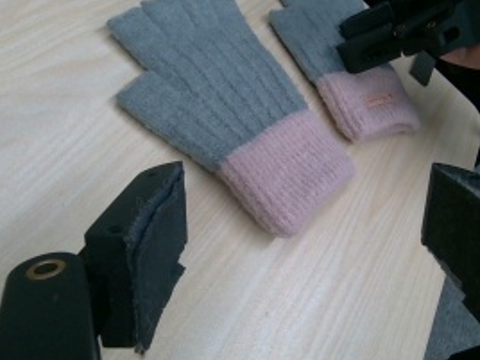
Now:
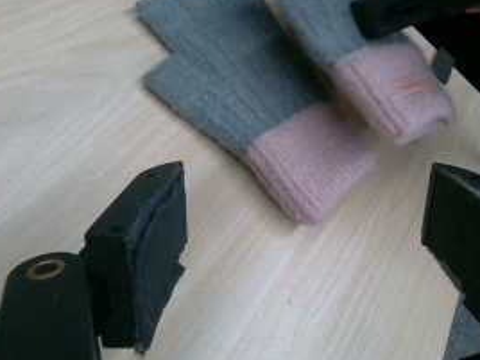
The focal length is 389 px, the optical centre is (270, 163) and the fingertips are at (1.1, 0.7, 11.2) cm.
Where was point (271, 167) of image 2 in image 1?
[244, 182]
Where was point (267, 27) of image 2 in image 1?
[242, 39]
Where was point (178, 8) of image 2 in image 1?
[150, 24]
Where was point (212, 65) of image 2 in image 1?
[185, 81]
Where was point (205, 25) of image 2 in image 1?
[178, 41]
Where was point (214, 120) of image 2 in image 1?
[187, 137]
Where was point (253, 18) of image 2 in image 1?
[228, 31]
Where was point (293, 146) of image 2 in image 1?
[267, 159]
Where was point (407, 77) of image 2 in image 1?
[374, 93]
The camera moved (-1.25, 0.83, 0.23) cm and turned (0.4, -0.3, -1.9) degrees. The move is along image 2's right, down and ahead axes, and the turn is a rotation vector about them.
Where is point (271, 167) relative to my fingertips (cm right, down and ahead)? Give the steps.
Match in image 1: (244, 182)
Lens distortion: small
With the camera's turn undone = (244, 182) rotated by (-0.4, 0.3, 1.9) degrees = (245, 184)
Shift in x = 245 − 271 = -26 px
Pixels from centre = 245 − 270 = -25 px
Depth = (focal length × move right − pixels from centre × move ahead) ÷ shift = (389 × (-1.25) − (-25) × 0.23) ÷ (-26) = (-486.25 − (-5.75)) ÷ (-26) = -480.5 ÷ (-26) = 18.5 cm
Right of the camera = (x − centre x) × depth ÷ focal length = (271 − 270) × 18.5 ÷ 389 = 0.0 cm
Down from the camera = (y − centre y) × depth ÷ focal length = (167 − 163) × 18.5 ÷ 389 = 0.2 cm
From the fingertips = (right, down, depth) − fingertips = (0.0, 0.2, 18.5) − (1.1, 0.7, 11.2) = (-1.1, -0.5, 7.3) cm
If I closed now, would that point be between the fingertips? no
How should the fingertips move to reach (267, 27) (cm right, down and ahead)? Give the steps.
Match in image 1: (242, 39)
Lens distortion: small
With the camera's turn undone = (242, 39) rotated by (-0.4, 0.3, 1.9) degrees = (248, 41)
Shift in x = 248 − 267 = -19 px
Pixels from centre = 248 − 270 = -22 px
Depth = (focal length × move right − pixels from centre × move ahead) ÷ shift = (389 × (-1.25) − (-22) × 0.23) ÷ (-19) = (-486.25 − (-5.06)) ÷ (-19) = -481.19 ÷ (-19) = 25.3 cm
Right of the camera = (x − centre x) × depth ÷ focal length = (267 − 270) × 25.3 ÷ 389 = -0.2 cm
Down from the camera = (y − centre y) × depth ÷ focal length = (27 − 163) × 25.3 ÷ 389 = -8.8 cm
From the fingertips = (right, down, depth) − fingertips = (-0.2, -8.8, 25.3) − (1.1, 0.7, 11.2) = (-1.3, -9.5, 14.1) cm
If I closed now, would that point be between the fingertips? no
